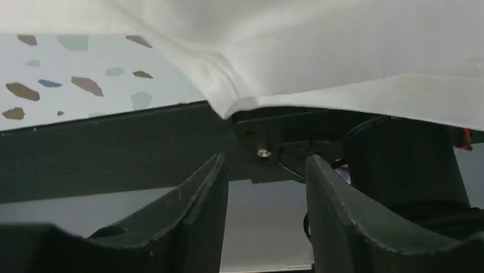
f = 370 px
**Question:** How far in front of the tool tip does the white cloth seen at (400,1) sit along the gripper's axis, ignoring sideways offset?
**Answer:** Approx. 5.7 cm.

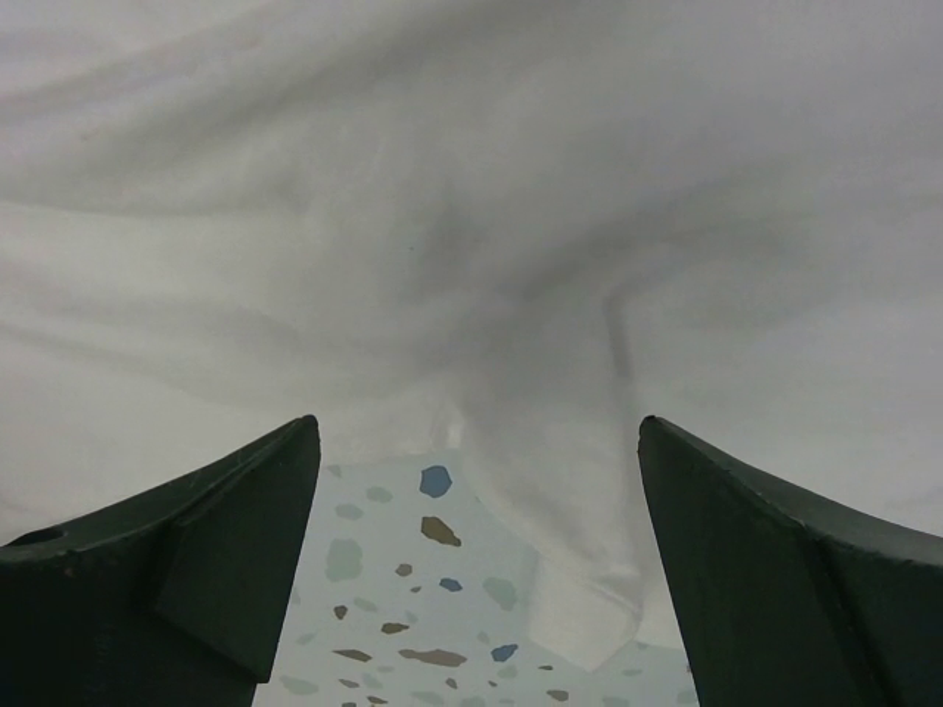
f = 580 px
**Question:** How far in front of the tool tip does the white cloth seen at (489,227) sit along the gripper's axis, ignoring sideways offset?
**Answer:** Approx. 5.6 cm.

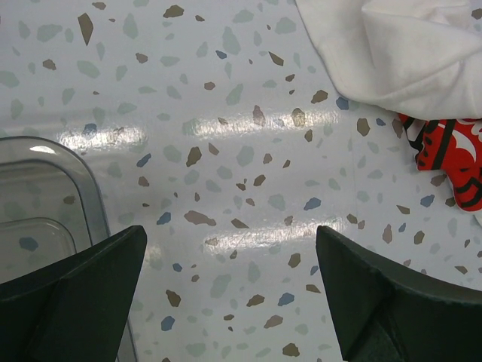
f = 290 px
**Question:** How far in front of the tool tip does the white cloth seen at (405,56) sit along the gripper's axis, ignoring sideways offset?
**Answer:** Approx. 17.1 cm.

